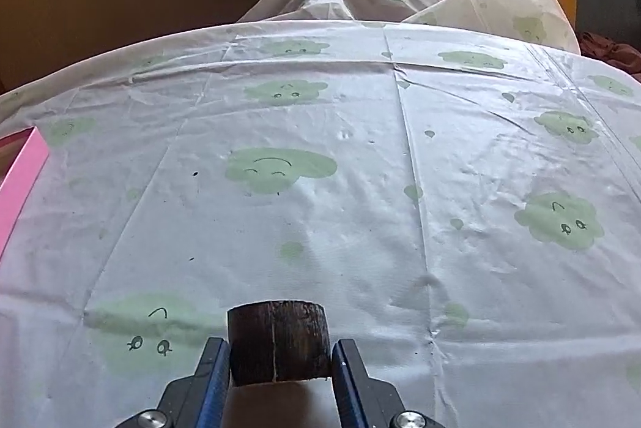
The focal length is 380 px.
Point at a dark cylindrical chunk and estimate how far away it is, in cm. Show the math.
Position in the image: (280, 340)
Endpoints: (231, 345), (328, 336)
Size in pixels = √((328 − 231)² + (345 − 336)²) = 97 px
True size ≈ 3.2 cm
Depth = focal length × true size ÷ size in pixels = 380 × 3.2 ÷ 97 = 12.5 cm
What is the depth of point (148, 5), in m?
1.056
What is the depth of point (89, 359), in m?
0.158
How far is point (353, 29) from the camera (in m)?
0.370
